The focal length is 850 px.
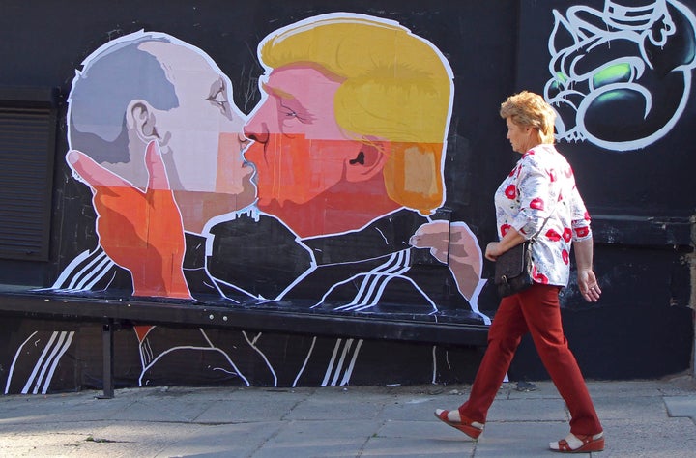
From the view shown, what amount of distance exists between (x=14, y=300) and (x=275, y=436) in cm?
263

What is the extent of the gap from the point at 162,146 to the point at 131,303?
124 centimetres

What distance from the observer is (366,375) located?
629 cm

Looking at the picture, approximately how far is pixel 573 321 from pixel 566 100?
1.51 meters

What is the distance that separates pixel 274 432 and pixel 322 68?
8.81ft

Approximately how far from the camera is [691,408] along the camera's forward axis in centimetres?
511

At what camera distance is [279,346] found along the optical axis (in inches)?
254

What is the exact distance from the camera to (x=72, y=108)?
6777 mm

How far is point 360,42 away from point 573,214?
243 centimetres

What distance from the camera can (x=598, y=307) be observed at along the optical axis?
5.82m

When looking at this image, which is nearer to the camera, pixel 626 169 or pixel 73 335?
pixel 626 169

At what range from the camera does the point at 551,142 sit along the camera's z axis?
4.48 meters

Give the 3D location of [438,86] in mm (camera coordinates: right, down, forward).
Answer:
(651, -1027, 6113)

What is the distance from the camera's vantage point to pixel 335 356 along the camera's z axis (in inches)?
249

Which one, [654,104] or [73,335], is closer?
[654,104]

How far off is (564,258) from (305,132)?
8.37 ft

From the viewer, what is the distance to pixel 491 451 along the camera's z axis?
452cm

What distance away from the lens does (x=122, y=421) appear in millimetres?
5711

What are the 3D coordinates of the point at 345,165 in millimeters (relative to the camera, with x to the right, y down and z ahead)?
(-18, -467, 6262)

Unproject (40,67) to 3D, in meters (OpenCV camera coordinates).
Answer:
(-2.48, -1.31, 6.85)
